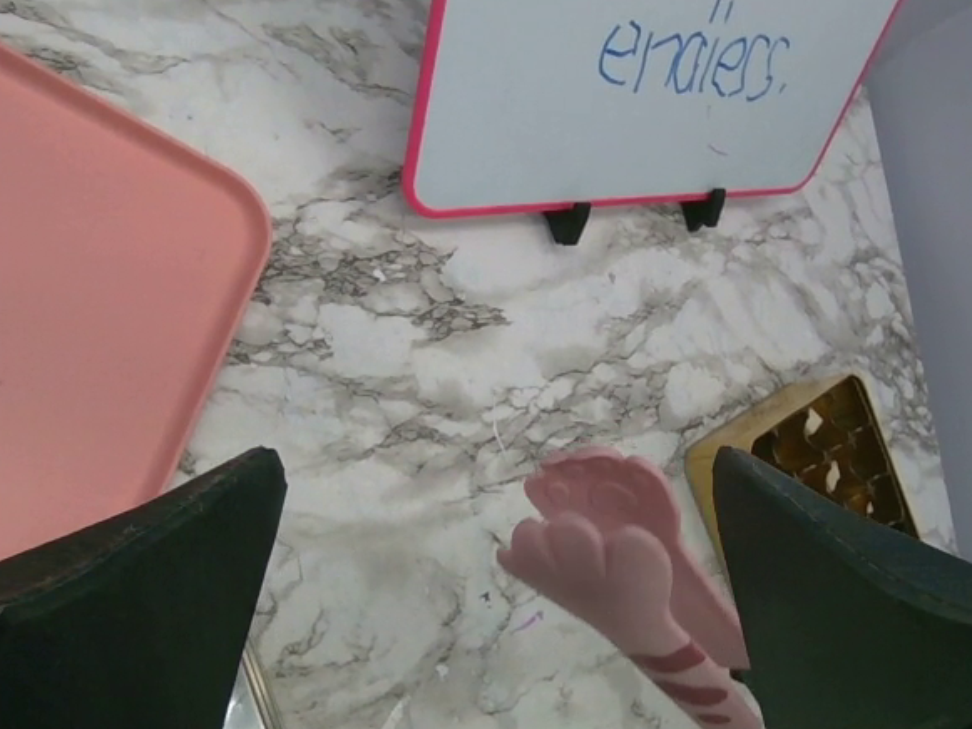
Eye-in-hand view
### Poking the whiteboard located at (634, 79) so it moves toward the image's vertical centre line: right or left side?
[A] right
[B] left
A

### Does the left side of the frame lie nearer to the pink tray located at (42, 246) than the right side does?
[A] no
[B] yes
B

